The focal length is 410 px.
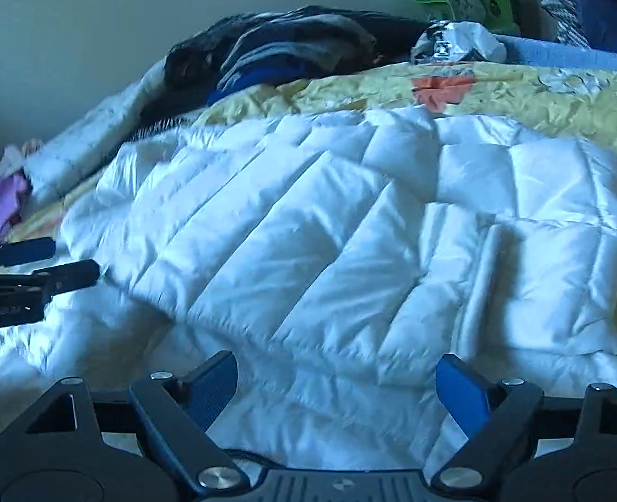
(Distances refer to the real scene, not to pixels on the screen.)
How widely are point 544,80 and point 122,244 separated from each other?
53.0cm

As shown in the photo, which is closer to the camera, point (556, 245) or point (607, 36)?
point (556, 245)

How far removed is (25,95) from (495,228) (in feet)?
7.18

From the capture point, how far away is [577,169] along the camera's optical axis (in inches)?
8.48

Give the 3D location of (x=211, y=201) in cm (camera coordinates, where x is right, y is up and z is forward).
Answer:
(-6.6, 3.4, 27.4)

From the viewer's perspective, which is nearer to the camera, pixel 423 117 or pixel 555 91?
pixel 423 117

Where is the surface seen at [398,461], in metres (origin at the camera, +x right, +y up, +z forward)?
(0.033, -0.081, 0.141)

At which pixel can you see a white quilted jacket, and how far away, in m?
(347, 235), 0.224 m

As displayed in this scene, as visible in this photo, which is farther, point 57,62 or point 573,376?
point 57,62

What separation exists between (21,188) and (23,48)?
1.35 meters

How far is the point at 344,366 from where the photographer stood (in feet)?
0.56

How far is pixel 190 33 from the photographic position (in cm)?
175.5

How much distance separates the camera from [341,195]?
0.790ft

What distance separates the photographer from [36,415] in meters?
0.07

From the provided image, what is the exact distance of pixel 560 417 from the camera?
2.87 inches

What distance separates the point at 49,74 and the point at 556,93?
6.855 feet

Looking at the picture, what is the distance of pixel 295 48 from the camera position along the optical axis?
2.093ft

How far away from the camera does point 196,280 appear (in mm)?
223
